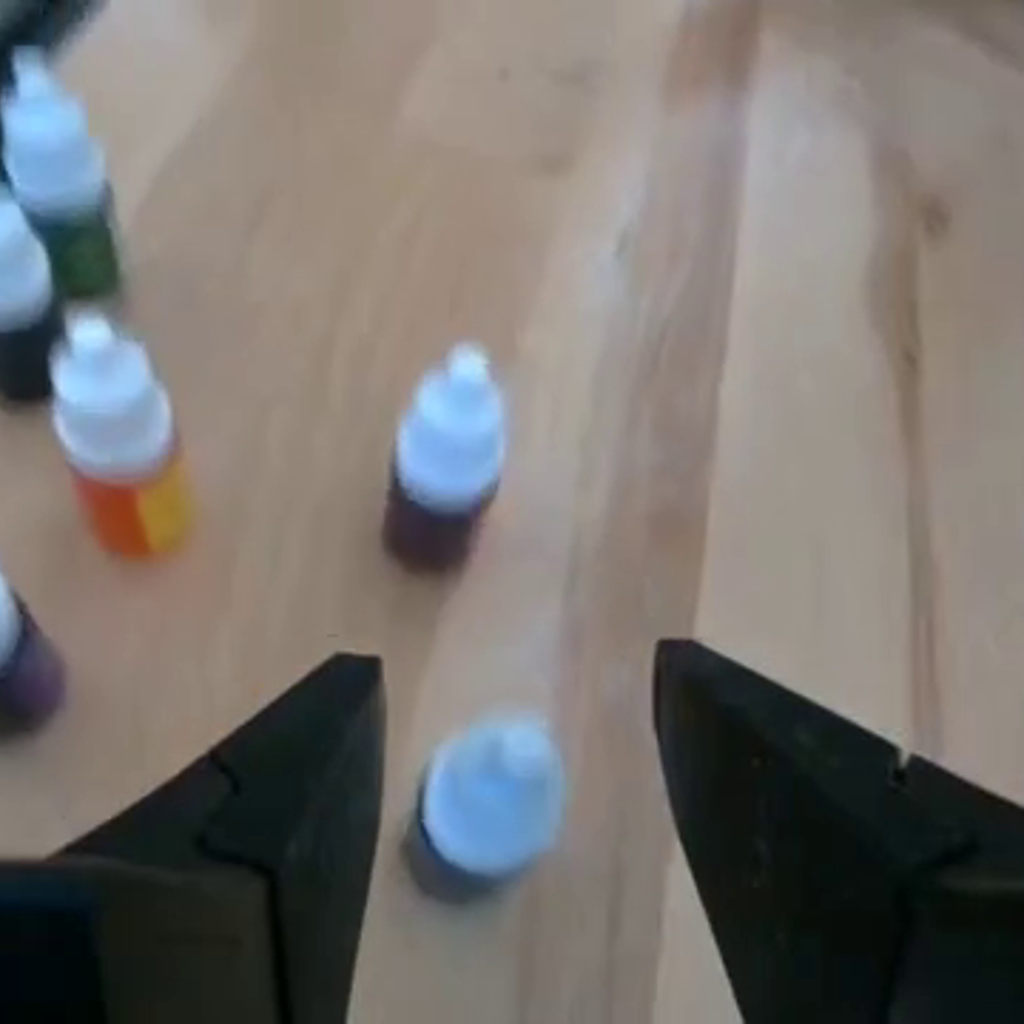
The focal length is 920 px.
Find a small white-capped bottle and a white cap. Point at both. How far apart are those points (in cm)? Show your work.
Small white-capped bottle: pixel (118, 425), depth: about 13.8 cm
White cap: pixel (450, 436), depth: about 14.2 cm
Difference across the image: about 5.0 cm
Depth difference = 14.2 - 13.8 = 0.4 cm
Distance = sqrt(difference across the image^2 + depth difference^2) = sqrt(5.0^2 + 0.4^2) = 5.0 cm
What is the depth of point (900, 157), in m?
0.256
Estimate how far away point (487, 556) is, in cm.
17.4
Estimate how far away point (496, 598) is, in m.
0.169
